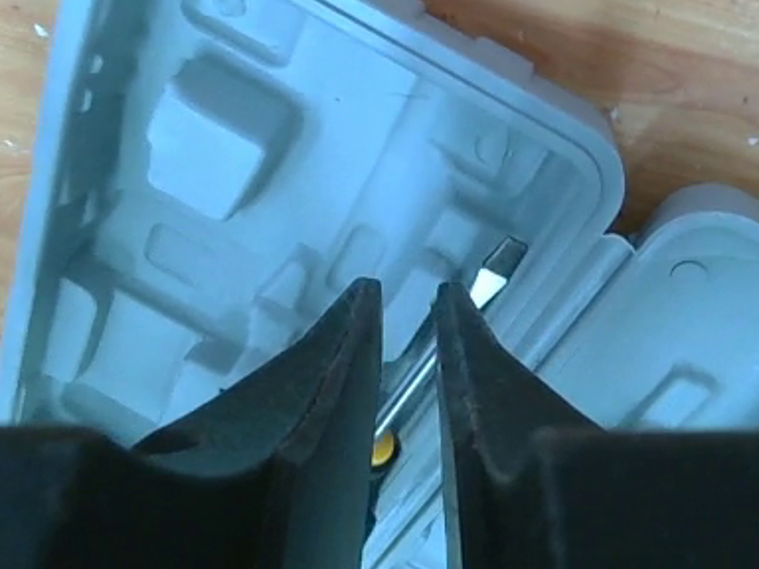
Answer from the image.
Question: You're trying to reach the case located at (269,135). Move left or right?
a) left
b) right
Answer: a)

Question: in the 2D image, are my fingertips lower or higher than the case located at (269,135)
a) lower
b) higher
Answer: a)

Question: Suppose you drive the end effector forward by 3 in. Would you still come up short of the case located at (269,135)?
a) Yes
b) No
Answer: b)

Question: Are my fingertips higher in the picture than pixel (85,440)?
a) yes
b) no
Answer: a)

